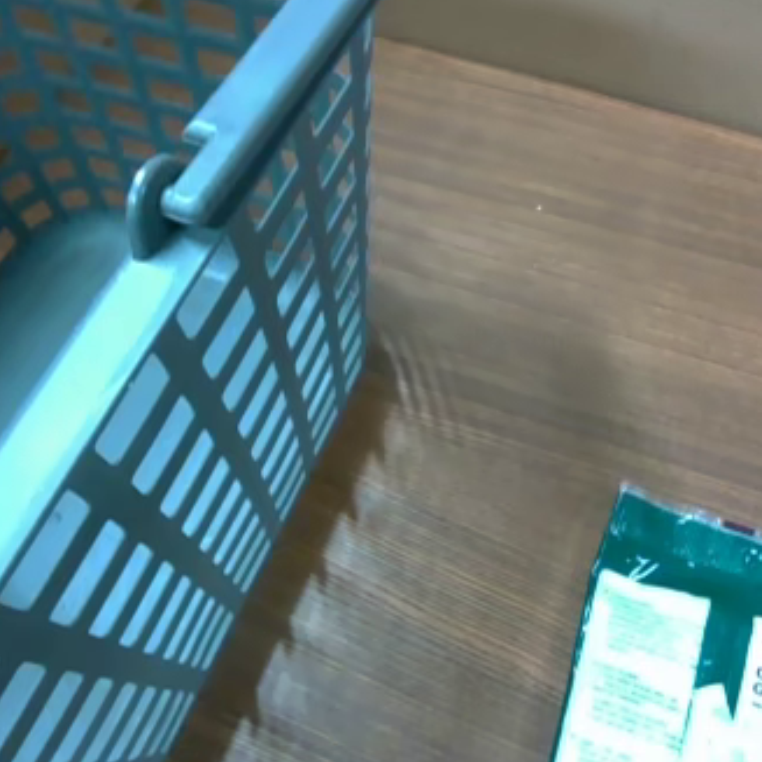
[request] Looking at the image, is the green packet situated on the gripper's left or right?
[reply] Right.
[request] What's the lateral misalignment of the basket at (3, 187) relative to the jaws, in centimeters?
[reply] 22.5 cm left.
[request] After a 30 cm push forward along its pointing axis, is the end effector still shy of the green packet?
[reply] No.
